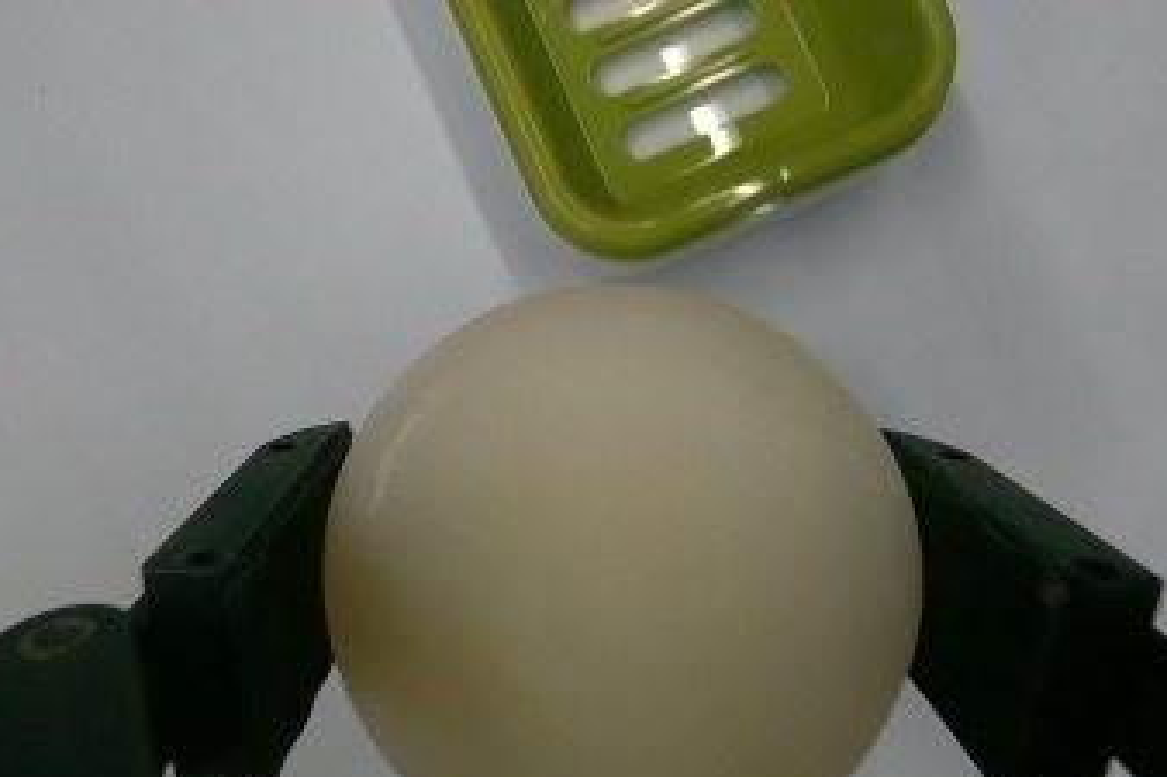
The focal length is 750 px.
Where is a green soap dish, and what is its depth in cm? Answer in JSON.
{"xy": [692, 112], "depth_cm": 18.2}
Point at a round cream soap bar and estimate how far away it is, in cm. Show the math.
Position in the image: (626, 568)
Edges: (326, 557), (916, 557)
Size in pixels = 916 - 326 = 590 px
Physical size ≈ 6.3 cm
Depth = focal length * physical size / size in pixels = 750 * 6.3 / 590 = 8.0 cm
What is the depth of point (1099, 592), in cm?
6.4
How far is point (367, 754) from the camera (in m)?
0.193
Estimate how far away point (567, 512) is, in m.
0.075
